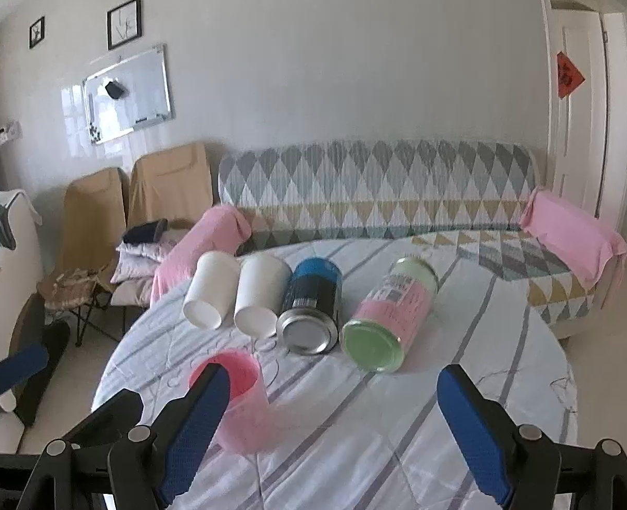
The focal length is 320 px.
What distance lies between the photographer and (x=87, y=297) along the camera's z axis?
1.26 metres

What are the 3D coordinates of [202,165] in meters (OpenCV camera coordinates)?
(-0.544, -0.445, 1.468)

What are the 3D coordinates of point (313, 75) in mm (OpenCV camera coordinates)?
(-12, -859, 1356)

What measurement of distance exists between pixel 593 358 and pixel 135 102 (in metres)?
2.61

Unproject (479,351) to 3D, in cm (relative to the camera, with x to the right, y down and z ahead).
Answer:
(17.2, 9.8, 28.9)

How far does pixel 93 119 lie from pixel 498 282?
80.06 inches

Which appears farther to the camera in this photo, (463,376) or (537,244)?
(537,244)

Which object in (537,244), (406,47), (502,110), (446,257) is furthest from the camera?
(502,110)

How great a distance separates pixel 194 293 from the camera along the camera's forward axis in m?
0.37

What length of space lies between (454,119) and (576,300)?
3.388 ft

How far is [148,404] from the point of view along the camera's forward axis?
272 mm

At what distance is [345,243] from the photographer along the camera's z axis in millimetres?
558

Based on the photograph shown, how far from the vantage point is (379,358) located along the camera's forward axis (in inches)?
11.05

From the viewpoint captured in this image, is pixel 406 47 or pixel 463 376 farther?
pixel 406 47

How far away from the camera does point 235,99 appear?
141.1 centimetres

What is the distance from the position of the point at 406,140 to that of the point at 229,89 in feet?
2.94

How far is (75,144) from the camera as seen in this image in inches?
57.97

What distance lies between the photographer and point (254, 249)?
145.4cm

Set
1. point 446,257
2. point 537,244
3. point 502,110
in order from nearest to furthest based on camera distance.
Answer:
point 446,257 < point 537,244 < point 502,110

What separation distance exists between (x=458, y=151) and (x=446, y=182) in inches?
7.30

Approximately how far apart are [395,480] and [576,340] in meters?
1.51

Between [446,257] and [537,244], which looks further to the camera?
[537,244]

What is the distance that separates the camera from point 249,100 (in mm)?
1411
